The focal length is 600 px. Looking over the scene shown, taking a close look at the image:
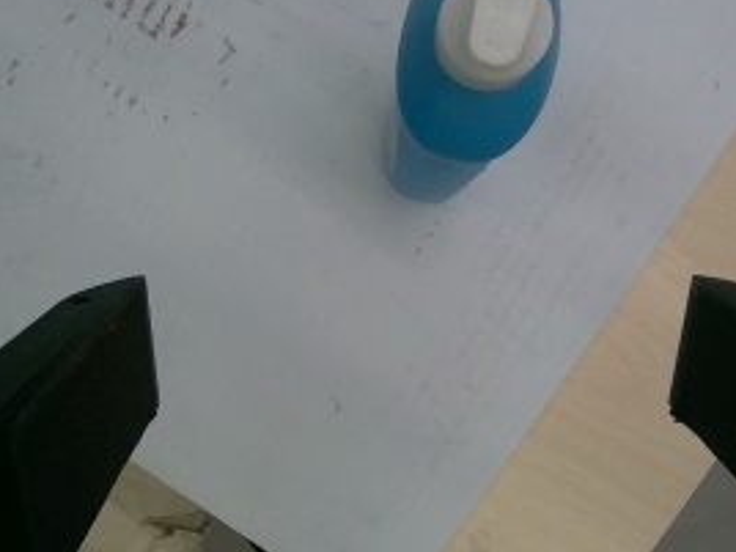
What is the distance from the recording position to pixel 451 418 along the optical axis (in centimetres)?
36.8

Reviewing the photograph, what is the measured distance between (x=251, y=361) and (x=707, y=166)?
299 mm

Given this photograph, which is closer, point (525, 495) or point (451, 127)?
point (451, 127)

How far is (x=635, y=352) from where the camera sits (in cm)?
36.8

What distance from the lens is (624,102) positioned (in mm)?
358

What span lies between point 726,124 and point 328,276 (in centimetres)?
25.5

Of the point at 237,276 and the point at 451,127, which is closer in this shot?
the point at 451,127

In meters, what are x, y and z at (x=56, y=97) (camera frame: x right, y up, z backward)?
(-0.191, 0.109, -0.359)

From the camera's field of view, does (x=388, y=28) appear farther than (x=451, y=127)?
Yes

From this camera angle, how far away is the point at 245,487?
37.2 centimetres

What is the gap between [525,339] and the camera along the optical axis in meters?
0.37

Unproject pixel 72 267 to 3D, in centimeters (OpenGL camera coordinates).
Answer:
(-18.3, 0.5, -36.5)

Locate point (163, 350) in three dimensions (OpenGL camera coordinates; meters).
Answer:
(-0.127, -0.046, -0.368)

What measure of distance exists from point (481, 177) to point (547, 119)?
0.05m

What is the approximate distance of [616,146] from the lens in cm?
35.9

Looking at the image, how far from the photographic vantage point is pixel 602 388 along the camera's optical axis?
14.53 inches

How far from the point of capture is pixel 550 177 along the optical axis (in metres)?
0.36

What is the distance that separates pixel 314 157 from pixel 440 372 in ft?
0.50

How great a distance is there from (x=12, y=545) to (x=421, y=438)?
32.2 centimetres

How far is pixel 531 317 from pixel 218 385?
0.20 metres

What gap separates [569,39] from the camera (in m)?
0.36
